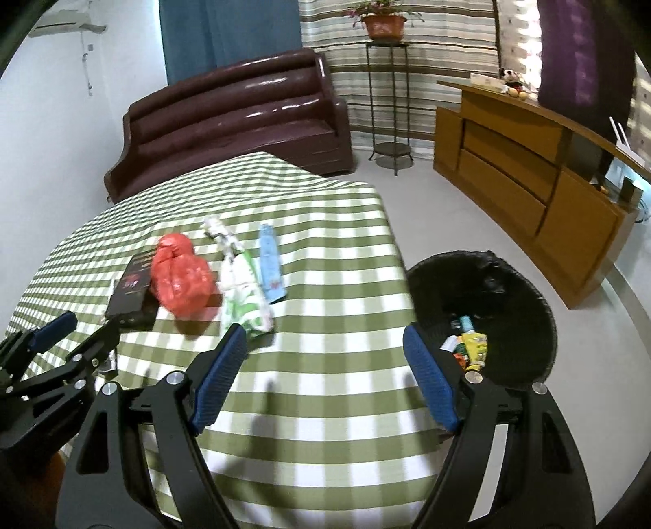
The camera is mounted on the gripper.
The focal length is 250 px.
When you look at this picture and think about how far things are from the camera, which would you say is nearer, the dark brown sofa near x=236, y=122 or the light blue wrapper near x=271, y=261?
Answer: The light blue wrapper
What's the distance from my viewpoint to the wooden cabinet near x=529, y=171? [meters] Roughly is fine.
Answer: 0.76 meters
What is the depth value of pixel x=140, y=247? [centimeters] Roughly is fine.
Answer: 28 centimeters
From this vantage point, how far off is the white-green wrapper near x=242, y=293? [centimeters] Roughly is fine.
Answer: 17 centimeters
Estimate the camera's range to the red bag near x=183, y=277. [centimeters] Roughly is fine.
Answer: 17 centimeters
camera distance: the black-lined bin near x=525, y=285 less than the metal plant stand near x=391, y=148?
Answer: Yes
